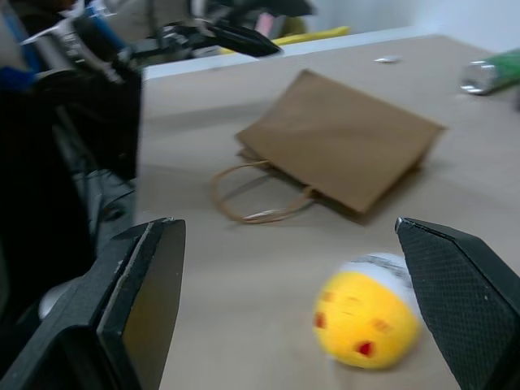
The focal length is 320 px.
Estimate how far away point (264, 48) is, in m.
0.35
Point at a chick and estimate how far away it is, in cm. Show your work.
Location: (366, 313)
Endpoints: (349, 262), (381, 368)
Size in the image = sqrt((381 - 349)^2 + (368 - 262)^2) = 111 px
True size: about 6.7 cm
Distance from the camera = focal length * true size / size in the image = 320 * 6.7 / 111 = 19.3 cm
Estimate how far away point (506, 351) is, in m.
0.06
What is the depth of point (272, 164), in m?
0.37
